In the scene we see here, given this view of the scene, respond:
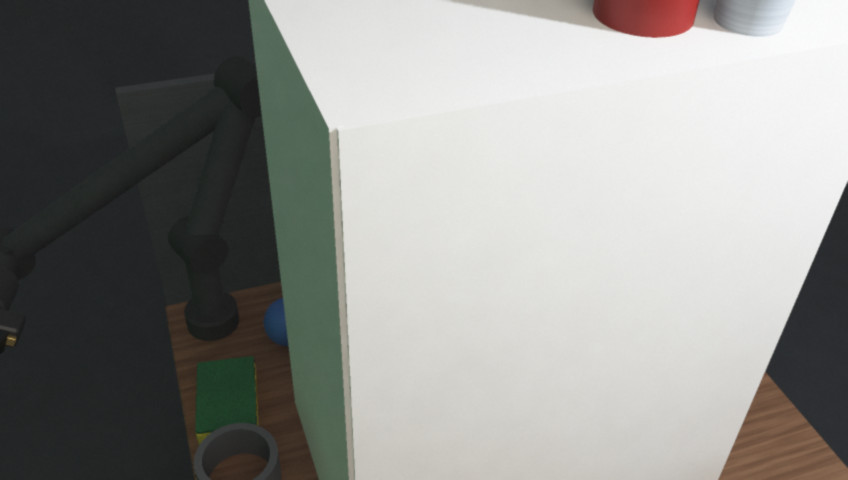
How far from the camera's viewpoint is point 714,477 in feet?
3.257

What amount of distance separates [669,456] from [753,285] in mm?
250

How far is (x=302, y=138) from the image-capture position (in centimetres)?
60.5

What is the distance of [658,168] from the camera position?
62.5 cm

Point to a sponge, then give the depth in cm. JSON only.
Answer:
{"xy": [225, 394], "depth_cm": 104.1}

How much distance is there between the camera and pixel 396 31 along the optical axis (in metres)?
0.607

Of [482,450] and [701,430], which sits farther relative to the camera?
[701,430]

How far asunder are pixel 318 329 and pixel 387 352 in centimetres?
10.4

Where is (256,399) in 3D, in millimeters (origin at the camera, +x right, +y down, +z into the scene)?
(-209, 199, 1051)

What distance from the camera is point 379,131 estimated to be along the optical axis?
1.694 feet

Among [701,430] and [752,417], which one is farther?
[752,417]

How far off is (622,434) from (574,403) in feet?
0.332

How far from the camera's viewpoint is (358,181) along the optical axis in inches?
21.05

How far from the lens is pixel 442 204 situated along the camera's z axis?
1.877ft

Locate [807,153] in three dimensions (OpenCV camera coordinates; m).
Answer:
(0.307, -0.069, 0.675)

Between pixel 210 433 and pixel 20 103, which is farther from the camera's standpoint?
pixel 20 103

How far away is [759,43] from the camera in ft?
1.991

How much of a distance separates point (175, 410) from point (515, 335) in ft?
4.374
